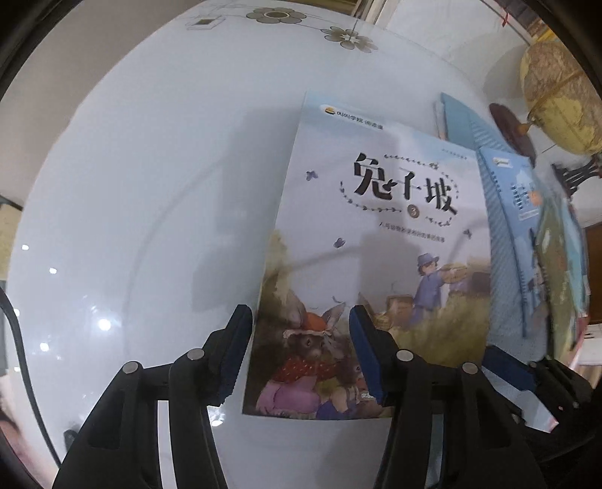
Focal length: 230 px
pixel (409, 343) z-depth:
11.5 centimeters
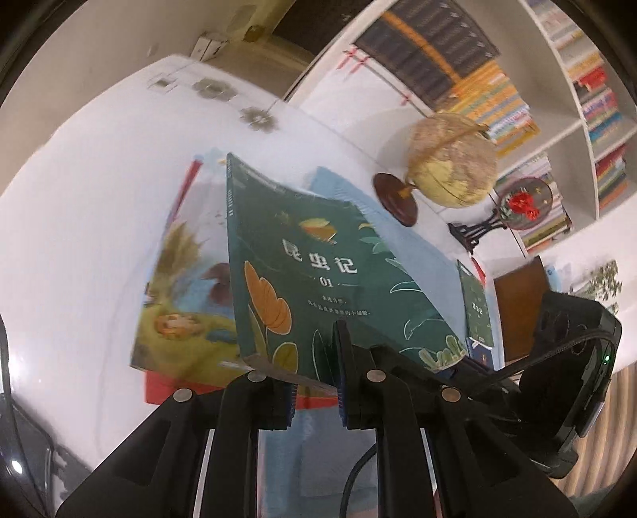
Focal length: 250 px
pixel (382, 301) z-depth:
17.6 centimeters
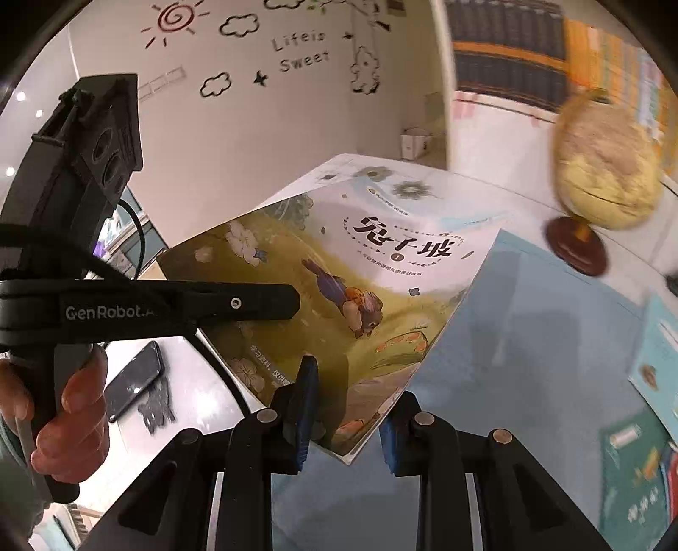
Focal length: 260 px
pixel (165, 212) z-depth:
102.0 centimeters
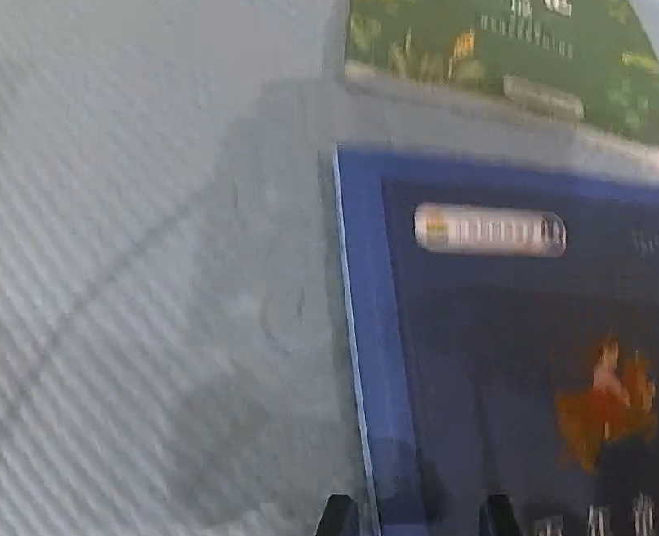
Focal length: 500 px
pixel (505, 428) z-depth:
13.4 centimeters
